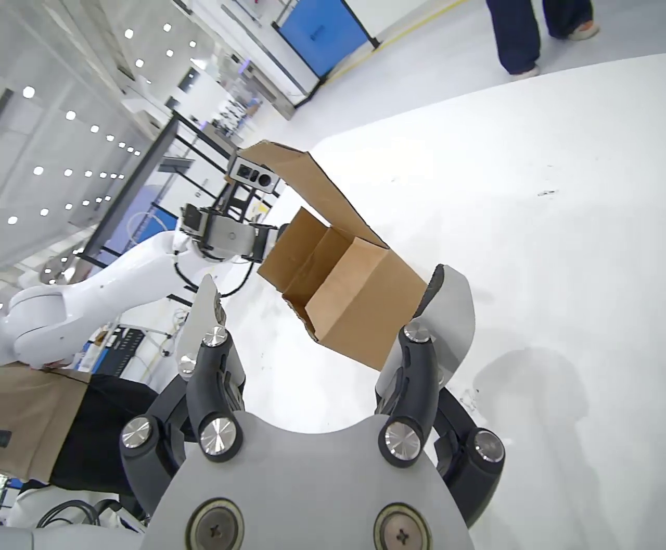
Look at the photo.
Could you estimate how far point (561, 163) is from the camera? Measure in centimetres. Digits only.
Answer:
17.2
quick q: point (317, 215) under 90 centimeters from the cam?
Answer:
Yes
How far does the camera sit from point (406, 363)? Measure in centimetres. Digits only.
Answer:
7.4
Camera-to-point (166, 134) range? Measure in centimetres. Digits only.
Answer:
114.1
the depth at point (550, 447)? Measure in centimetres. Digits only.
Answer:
11.5
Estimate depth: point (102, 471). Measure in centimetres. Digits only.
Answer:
64.1
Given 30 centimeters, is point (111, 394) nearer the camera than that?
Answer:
No
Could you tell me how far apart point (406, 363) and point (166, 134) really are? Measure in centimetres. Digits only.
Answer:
143.8
